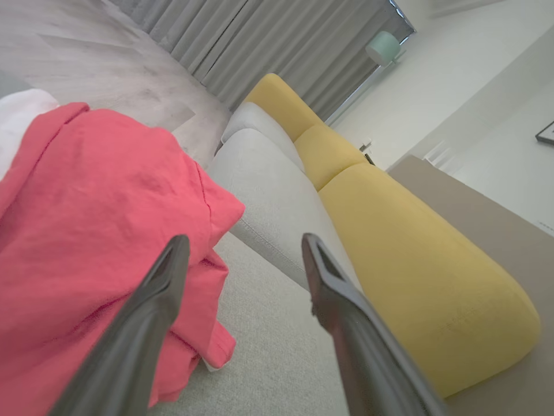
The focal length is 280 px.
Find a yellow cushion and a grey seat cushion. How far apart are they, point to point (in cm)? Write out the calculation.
Yellow cushion: pixel (452, 304), depth ≈ 70.9 cm
Grey seat cushion: pixel (278, 379), depth ≈ 27.2 cm
Gap in the image plane ≈ 50.7 cm
Depth gap = 70.9 − 27.2 = 43.7 cm
Total distance = √(gap in the image plane² + depth gap²) = √(50.7² + 43.7²) = 66.9 cm
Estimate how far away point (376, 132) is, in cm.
224.4
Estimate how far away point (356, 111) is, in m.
2.836
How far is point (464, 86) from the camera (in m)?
1.719
